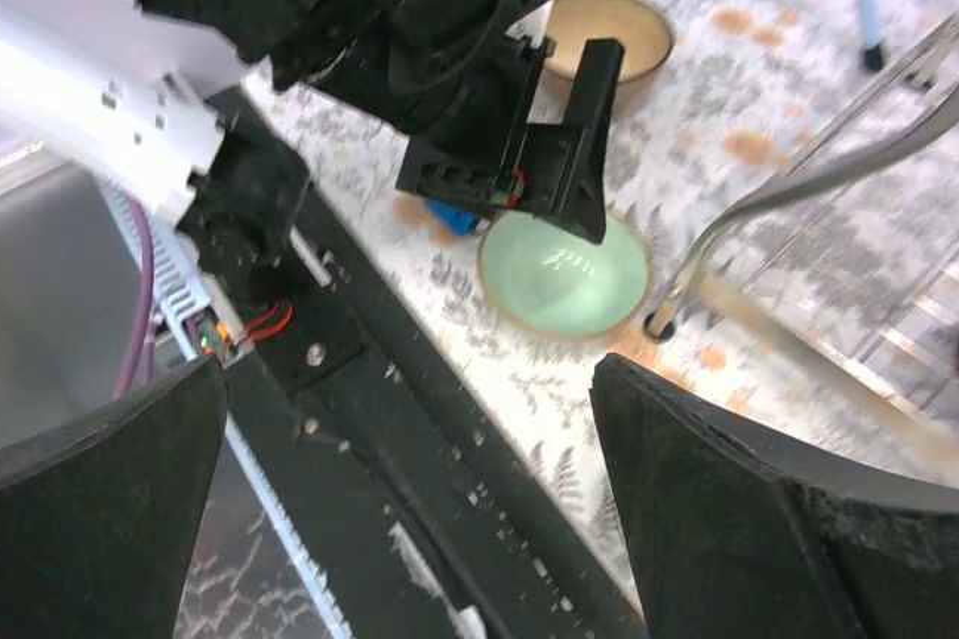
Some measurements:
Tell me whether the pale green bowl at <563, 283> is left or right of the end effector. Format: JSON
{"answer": "right"}
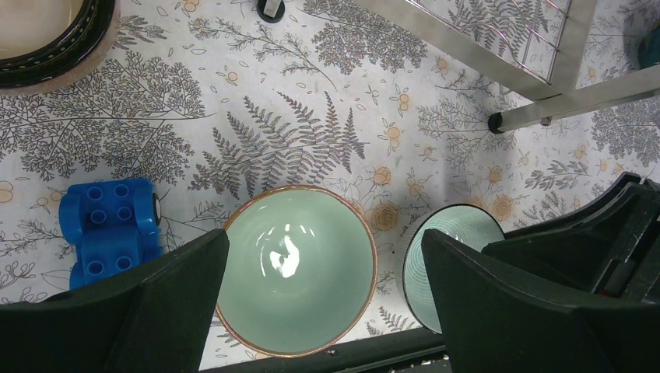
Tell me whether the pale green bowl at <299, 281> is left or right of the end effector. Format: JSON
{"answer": "left"}
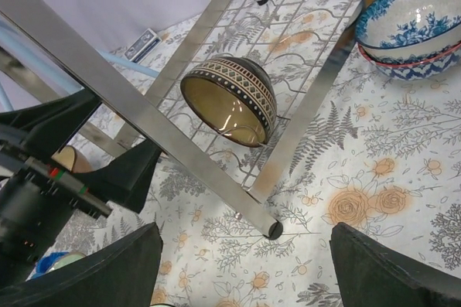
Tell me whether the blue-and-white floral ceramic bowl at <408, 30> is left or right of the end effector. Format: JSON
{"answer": "right"}
